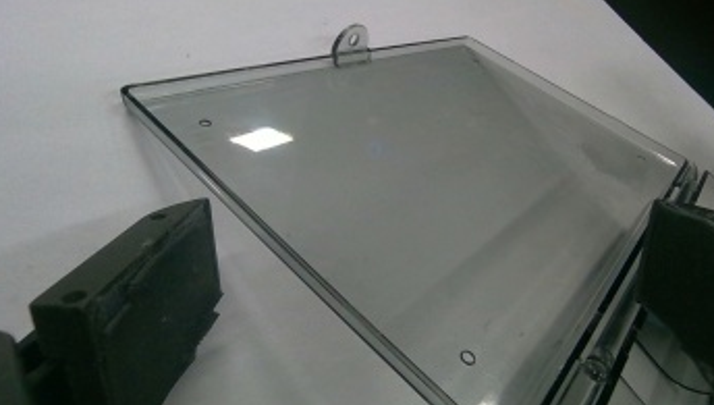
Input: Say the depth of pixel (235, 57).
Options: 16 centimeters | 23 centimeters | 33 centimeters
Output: 16 centimeters
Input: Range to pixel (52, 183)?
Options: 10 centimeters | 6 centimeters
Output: 10 centimeters
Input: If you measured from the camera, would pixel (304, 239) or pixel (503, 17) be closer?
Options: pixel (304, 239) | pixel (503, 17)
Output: pixel (304, 239)
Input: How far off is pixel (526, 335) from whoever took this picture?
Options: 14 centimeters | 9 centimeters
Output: 14 centimeters
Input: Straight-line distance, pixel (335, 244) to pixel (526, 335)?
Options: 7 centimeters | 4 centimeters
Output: 7 centimeters
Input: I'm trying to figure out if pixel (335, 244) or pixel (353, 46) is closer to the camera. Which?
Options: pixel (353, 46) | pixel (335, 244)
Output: pixel (335, 244)
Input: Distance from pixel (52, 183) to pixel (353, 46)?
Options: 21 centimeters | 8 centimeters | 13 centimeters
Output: 13 centimeters
